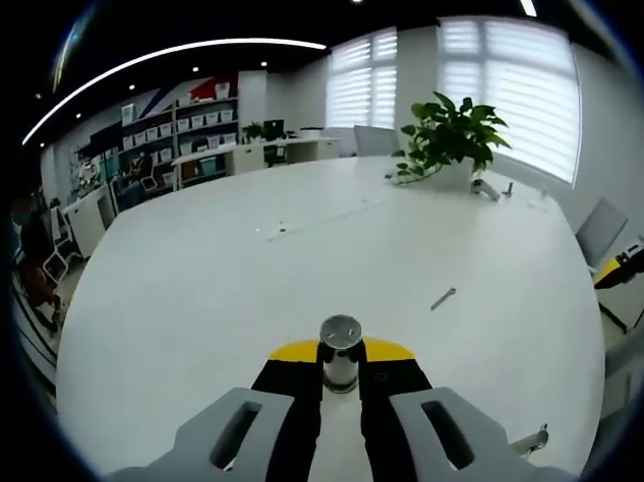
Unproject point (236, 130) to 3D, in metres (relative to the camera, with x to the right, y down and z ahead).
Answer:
(-1.959, -2.479, 4.138)

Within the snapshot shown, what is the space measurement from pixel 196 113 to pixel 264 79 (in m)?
1.747

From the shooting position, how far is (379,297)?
233mm

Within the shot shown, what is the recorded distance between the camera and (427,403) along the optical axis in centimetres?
4.8

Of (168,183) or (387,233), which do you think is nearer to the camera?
(387,233)

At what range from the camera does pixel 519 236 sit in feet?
1.172

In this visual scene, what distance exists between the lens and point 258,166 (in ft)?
8.302

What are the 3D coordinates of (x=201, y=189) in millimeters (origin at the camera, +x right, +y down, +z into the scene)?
(-427, -182, 664)

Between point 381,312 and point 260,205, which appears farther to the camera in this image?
point 260,205

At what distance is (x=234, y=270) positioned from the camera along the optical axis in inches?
10.94

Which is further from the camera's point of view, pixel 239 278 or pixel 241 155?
pixel 241 155

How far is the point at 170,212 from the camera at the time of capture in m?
0.498

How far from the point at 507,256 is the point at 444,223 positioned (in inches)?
6.17

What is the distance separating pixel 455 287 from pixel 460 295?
17mm

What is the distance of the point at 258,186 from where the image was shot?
634mm

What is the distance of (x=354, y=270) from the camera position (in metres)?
0.276

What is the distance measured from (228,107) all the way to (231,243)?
4.972 meters

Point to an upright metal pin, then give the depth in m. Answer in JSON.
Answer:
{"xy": [342, 342], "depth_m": 0.092}
